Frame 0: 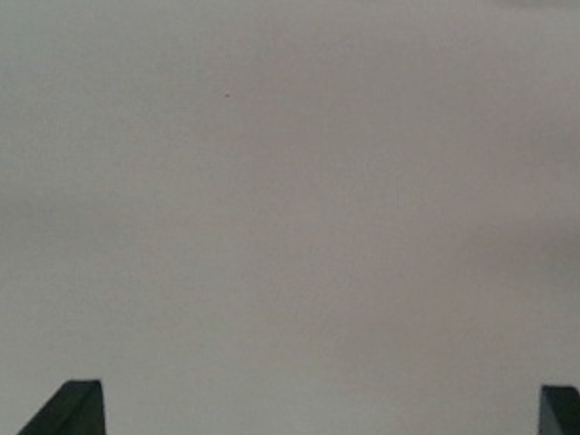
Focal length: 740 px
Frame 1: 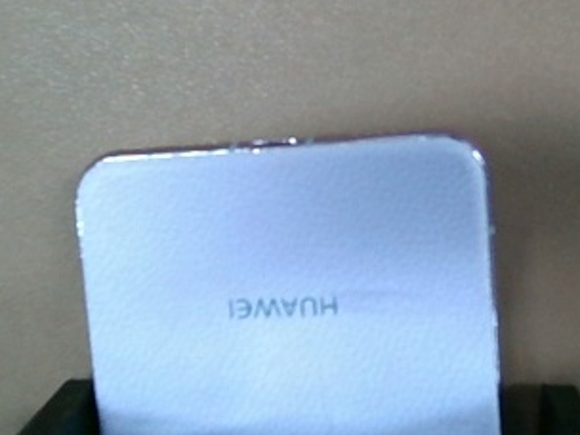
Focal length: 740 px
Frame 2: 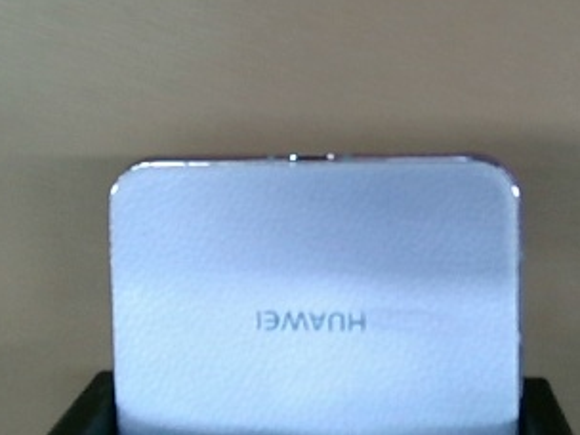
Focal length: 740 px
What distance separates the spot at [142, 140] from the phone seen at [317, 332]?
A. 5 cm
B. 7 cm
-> B. 7 cm
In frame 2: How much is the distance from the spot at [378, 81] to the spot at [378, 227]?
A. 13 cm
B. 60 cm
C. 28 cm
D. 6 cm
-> D. 6 cm
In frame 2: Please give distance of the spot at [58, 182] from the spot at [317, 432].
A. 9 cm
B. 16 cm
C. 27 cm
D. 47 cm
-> A. 9 cm
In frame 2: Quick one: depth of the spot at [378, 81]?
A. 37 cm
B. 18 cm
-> B. 18 cm
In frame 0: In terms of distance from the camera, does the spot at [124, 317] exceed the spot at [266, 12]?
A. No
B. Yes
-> B. Yes
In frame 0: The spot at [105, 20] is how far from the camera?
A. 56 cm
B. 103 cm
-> A. 56 cm
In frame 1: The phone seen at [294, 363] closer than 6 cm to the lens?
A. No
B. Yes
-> A. No
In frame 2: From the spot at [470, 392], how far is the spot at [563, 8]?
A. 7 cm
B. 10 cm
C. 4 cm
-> B. 10 cm
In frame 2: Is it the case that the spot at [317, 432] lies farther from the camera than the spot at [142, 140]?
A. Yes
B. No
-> B. No
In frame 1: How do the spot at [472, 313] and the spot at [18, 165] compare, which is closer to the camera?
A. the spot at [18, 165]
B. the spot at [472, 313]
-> B. the spot at [472, 313]
